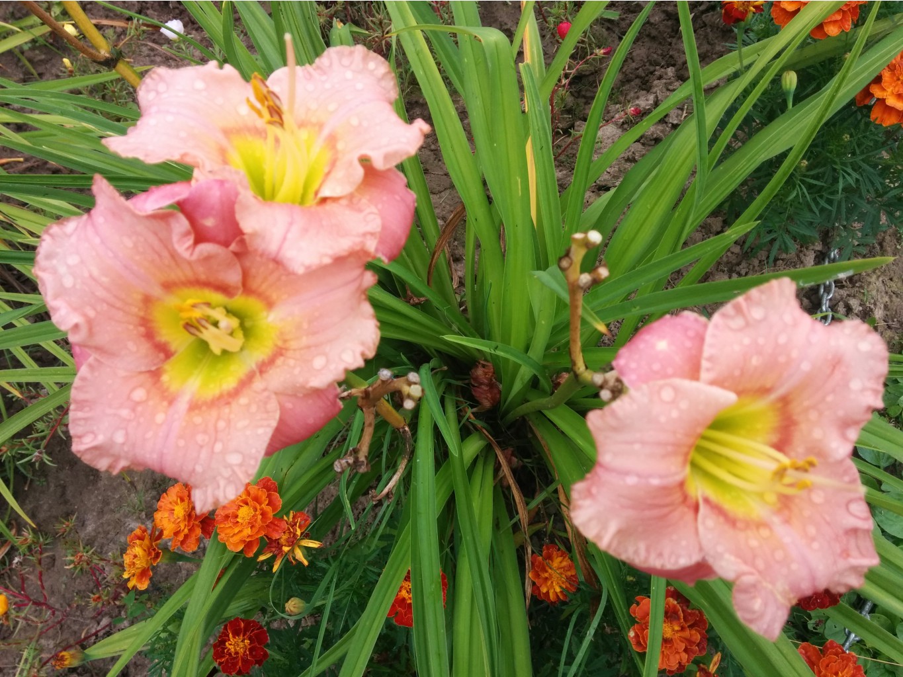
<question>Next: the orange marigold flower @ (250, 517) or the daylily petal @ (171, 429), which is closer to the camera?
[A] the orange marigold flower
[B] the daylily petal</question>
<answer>B</answer>
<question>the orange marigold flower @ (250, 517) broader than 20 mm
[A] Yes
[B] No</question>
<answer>A</answer>
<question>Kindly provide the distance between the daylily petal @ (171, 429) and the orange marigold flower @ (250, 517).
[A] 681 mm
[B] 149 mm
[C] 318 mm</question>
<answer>B</answer>
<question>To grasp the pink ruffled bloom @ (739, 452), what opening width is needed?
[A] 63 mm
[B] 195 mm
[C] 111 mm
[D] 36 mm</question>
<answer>C</answer>
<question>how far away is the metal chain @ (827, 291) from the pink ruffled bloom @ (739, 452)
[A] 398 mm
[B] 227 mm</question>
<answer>A</answer>
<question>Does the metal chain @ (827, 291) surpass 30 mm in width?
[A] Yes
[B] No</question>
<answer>B</answer>
